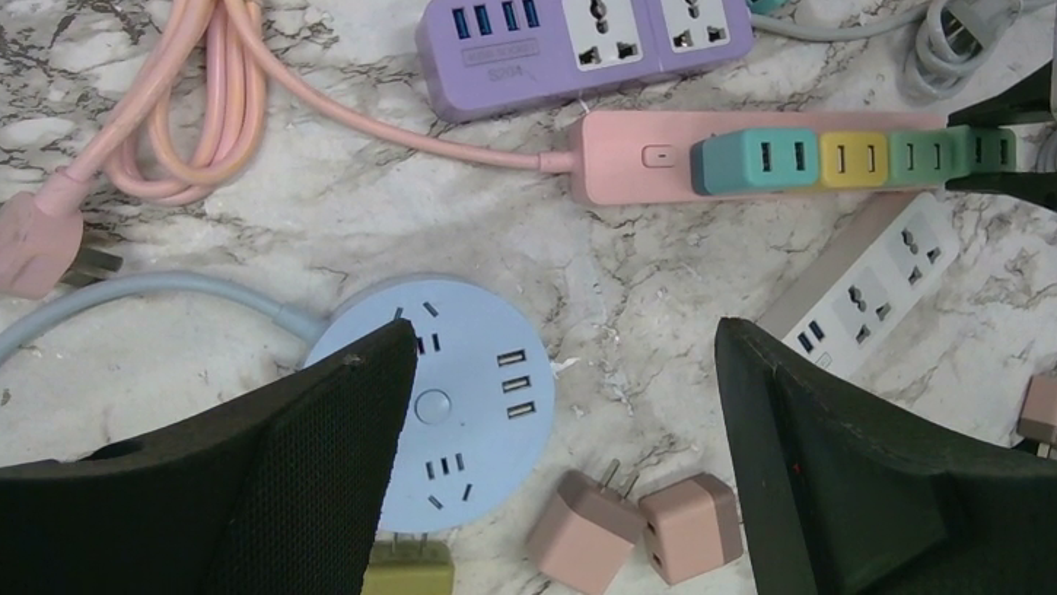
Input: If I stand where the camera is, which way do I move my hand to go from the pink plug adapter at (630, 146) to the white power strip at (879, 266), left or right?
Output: Right.
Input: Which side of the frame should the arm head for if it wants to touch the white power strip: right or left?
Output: Right.
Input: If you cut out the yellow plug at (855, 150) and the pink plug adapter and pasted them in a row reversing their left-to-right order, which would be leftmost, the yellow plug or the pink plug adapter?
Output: The yellow plug.
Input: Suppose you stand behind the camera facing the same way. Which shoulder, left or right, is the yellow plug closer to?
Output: Right.
